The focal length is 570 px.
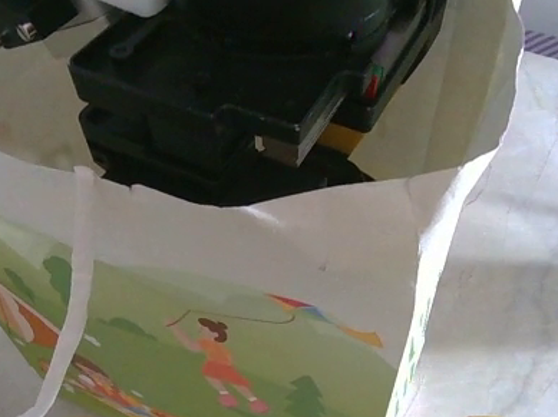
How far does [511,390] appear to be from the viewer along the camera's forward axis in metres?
0.349

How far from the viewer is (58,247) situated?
16.0 centimetres

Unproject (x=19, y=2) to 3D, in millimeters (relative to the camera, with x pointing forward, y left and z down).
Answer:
(169, 77, -61)

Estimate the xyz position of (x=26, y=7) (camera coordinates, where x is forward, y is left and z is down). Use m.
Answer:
(0.168, 0.075, -0.059)

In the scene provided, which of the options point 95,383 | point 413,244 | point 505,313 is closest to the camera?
point 413,244

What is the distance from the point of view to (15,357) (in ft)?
1.229

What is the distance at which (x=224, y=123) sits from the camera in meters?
0.127

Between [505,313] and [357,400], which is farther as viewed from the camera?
[505,313]

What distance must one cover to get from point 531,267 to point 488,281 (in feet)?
0.118

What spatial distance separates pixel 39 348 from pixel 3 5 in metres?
0.174

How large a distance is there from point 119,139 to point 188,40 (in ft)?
0.099

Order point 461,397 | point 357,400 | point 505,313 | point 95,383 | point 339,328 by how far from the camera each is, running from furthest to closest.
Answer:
point 505,313 → point 461,397 → point 95,383 → point 357,400 → point 339,328

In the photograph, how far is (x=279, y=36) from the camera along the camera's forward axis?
13.2 cm

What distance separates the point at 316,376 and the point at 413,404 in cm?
21.9

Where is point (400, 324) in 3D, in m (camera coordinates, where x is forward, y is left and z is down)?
(0.120, -0.026, 0.025)

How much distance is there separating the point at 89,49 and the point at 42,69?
0.128 meters

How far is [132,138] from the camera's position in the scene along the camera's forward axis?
143 millimetres

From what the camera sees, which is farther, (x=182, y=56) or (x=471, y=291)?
(x=471, y=291)

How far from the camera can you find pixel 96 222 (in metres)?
0.137

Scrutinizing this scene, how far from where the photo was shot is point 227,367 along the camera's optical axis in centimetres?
17.4

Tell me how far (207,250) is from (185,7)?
5.9 centimetres

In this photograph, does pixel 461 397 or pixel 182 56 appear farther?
pixel 461 397

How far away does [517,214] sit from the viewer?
17.54 inches
